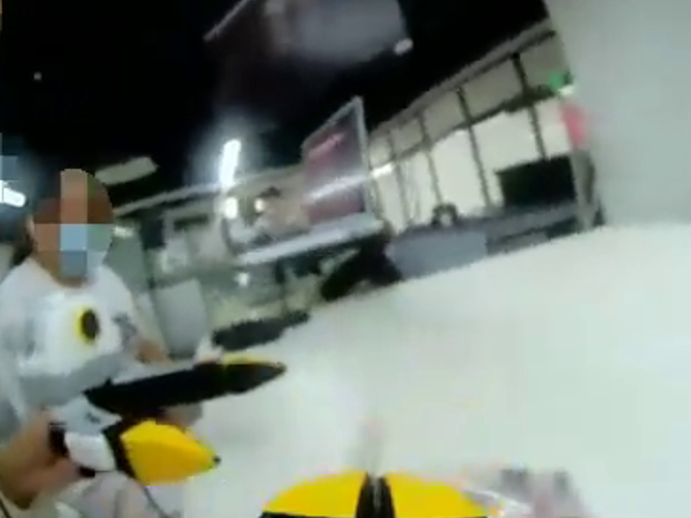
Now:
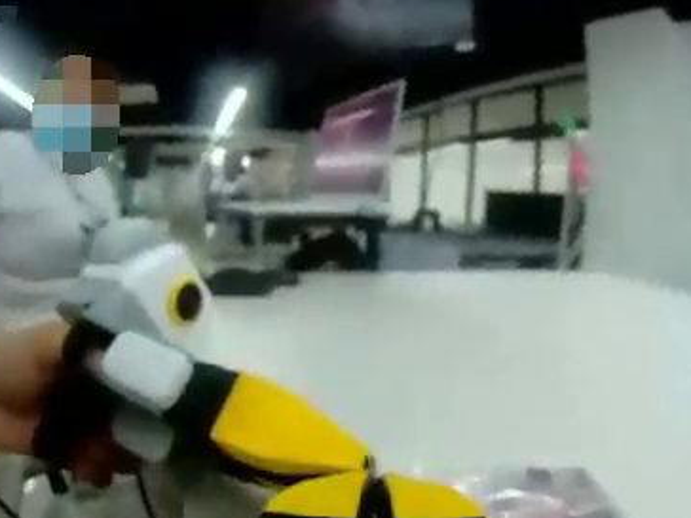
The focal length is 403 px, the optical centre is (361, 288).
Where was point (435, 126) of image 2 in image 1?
[430, 121]
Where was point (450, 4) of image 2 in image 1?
[378, 11]
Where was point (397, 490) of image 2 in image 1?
on the gripper
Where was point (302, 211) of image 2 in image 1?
[306, 245]
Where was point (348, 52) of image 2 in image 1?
[302, 84]
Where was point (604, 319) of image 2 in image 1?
[615, 275]
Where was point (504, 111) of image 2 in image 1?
[489, 87]
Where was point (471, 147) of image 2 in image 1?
[470, 131]
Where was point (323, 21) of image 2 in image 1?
[273, 60]
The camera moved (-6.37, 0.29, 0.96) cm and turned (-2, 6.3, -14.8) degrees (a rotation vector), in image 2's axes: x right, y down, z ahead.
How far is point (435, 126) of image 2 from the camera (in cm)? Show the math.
Same point in image 1: (430, 121)
Lens distortion: too large to triangulate
Depth by eye: about 457.7 cm
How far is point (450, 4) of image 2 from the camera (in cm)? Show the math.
Same point in image 1: (378, 11)
Lens distortion: too large to triangulate
Depth by eye: about 58.4 cm
